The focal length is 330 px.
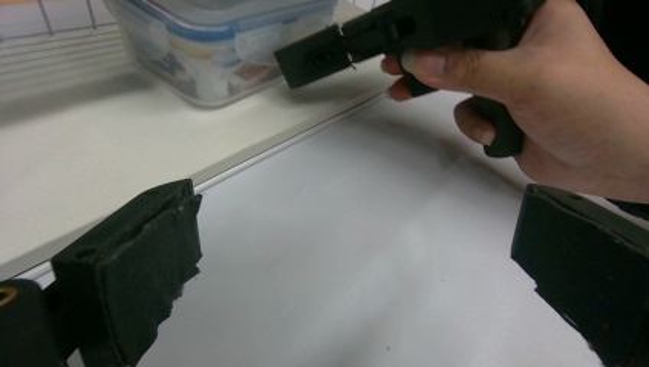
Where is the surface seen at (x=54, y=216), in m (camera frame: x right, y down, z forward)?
(-0.108, 0.013, 0.132)

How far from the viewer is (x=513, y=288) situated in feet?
0.554

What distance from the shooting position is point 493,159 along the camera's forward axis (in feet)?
0.800

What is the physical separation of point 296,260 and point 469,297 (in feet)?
0.280

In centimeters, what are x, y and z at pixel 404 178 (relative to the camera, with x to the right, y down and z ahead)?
(5.1, -0.4, 21.0)

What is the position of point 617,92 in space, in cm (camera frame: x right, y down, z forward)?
(13.5, -4.2, 15.1)

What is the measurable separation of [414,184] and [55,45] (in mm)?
242

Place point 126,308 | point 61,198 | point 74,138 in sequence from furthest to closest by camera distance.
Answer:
point 74,138, point 61,198, point 126,308

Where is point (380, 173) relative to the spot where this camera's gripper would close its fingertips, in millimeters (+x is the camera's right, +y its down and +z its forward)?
(25, -14, 95)

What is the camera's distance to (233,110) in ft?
0.655

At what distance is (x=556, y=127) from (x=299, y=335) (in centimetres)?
15.7

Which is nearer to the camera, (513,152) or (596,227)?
(596,227)

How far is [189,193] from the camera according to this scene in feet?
0.271

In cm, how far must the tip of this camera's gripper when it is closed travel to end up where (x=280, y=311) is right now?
5.9

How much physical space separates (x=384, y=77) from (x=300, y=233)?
6.39 inches

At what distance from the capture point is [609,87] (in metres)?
0.151

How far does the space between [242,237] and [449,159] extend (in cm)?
15.3

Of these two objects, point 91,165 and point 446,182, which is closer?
point 91,165

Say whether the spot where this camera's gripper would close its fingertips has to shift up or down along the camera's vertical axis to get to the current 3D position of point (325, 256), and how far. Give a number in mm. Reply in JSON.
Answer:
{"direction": "down", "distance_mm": 27}

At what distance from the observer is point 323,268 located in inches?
6.13

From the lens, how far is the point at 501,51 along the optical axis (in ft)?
0.534

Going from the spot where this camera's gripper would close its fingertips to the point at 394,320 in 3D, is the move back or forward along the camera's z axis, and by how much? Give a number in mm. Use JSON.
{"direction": "forward", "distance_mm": 31}

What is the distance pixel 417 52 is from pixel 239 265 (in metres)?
0.132

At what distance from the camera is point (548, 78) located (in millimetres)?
154

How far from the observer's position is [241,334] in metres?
0.129

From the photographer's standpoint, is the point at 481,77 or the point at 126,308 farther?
the point at 481,77

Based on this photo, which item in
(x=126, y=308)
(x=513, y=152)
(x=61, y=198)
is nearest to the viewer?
(x=126, y=308)
